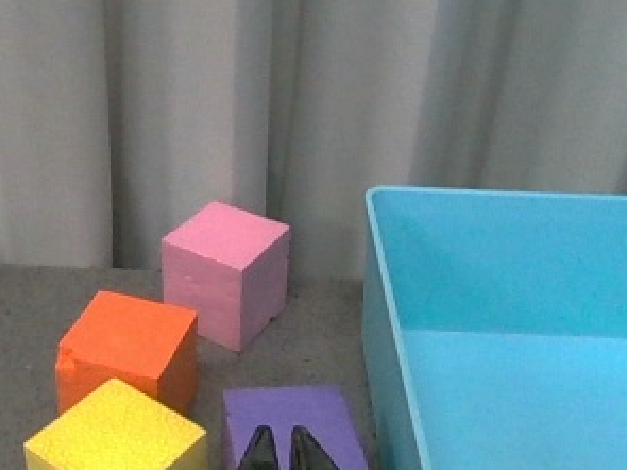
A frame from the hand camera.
Give me the depth of pixel (417, 303).
a. 26.8 cm
b. 236.2 cm
c. 114.3 cm
d. 55.4 cm
d.
Give me the depth of pixel (498, 334).
a. 88.5 cm
b. 216.5 cm
c. 56.6 cm
d. 138.4 cm
c.
Give me the depth of pixel (319, 11).
a. 408.4 cm
b. 108.8 cm
c. 56.1 cm
d. 210.7 cm
c.
Give me the depth of pixel (345, 415).
a. 39.8 cm
b. 22.4 cm
c. 70.7 cm
a.
Give me the depth of pixel (209, 320).
a. 30.1 cm
b. 53.0 cm
b.
Give me the depth of pixel (13, 358).
a. 108.0 cm
b. 50.3 cm
c. 23.5 cm
d. 231.7 cm
b.
How far away does pixel (134, 181) sit from the point where this was shot?
a. 101.8 cm
b. 59.9 cm
b.
